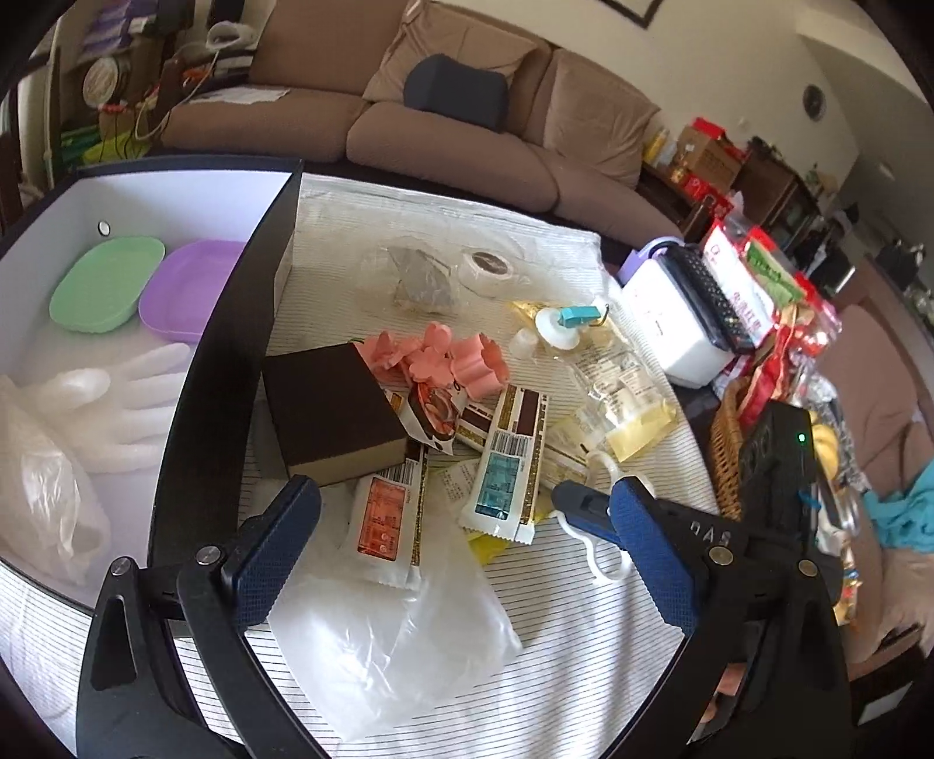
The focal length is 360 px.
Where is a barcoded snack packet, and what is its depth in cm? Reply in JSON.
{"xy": [380, 549], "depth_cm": 16.5}
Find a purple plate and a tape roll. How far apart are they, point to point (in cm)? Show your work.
Purple plate: pixel (180, 296), depth ~ 24.0 cm
Tape roll: pixel (484, 272), depth ~ 37.9 cm
Offset across the image ~ 27.5 cm
Depth offset = 37.9 - 24.0 = 13.9 cm
Distance = sqrt(offset across the image**2 + depth offset**2) = sqrt(27.5**2 + 13.9**2) = 30.8 cm
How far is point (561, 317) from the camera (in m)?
0.335
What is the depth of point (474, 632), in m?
0.167
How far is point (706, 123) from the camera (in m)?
1.299
